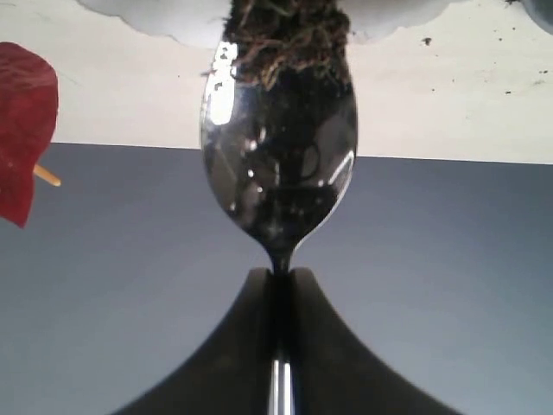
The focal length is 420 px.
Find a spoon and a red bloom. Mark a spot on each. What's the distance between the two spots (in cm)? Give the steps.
Spoon: at (279, 144), depth ~ 10.3 cm
Red bloom: at (28, 78), depth ~ 21.3 cm
Gap across the image ~ 13.1 cm
Depth gap = 21.3 - 10.3 = 11.0 cm
Total distance = sqrt(gap across the image**2 + depth gap**2) = sqrt(13.1**2 + 11.0**2) = 17.1 cm
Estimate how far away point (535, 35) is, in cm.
26.1
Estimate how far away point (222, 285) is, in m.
0.698
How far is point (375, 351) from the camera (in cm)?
69.3
